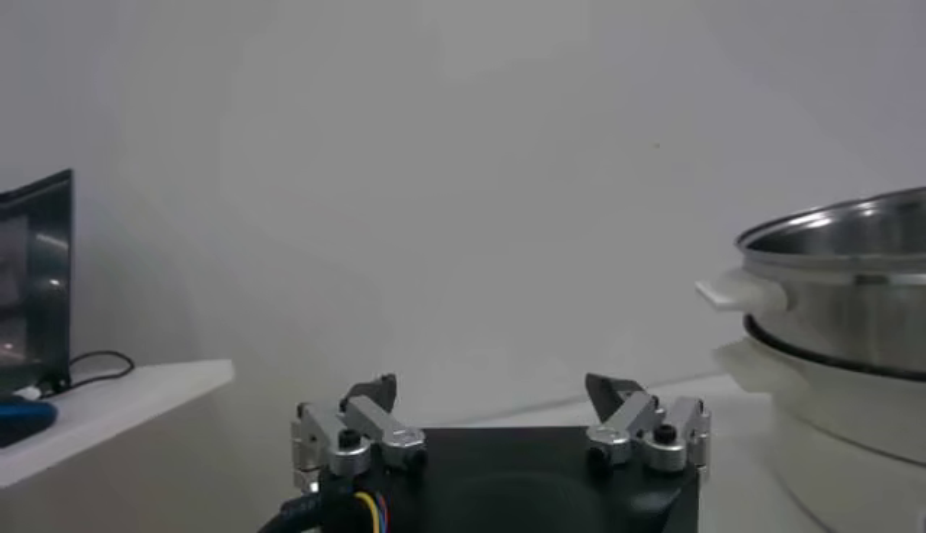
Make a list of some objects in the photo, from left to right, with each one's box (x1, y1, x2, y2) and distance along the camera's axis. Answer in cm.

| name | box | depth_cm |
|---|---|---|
| black monitor | [0, 171, 72, 394] | 60.0 |
| stainless steel steamer pot | [697, 187, 926, 379] | 28.1 |
| white electric cooker | [697, 188, 926, 533] | 28.9 |

